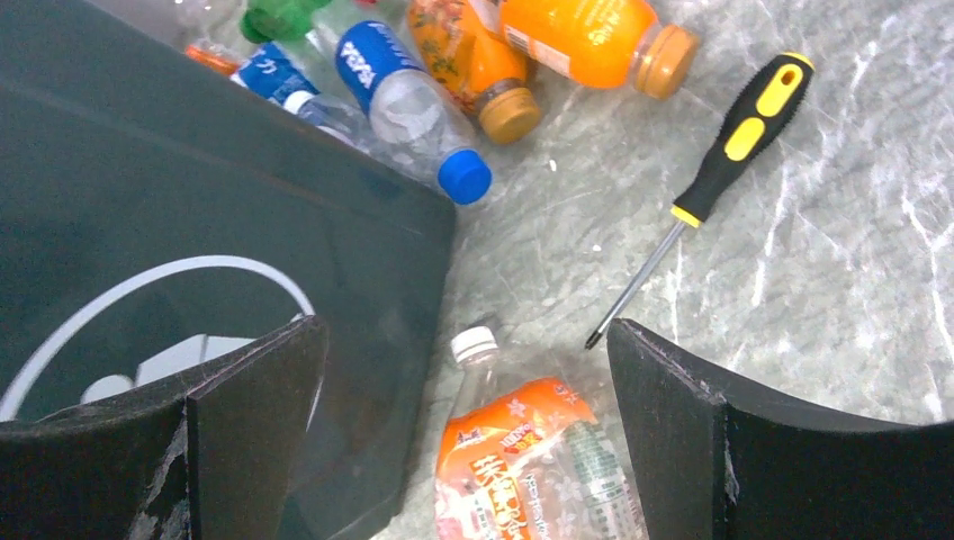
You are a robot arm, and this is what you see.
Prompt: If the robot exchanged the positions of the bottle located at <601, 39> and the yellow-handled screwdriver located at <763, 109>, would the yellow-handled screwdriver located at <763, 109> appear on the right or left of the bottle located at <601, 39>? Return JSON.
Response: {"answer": "left"}

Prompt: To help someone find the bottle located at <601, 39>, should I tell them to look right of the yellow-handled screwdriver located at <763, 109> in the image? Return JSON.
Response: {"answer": "no"}

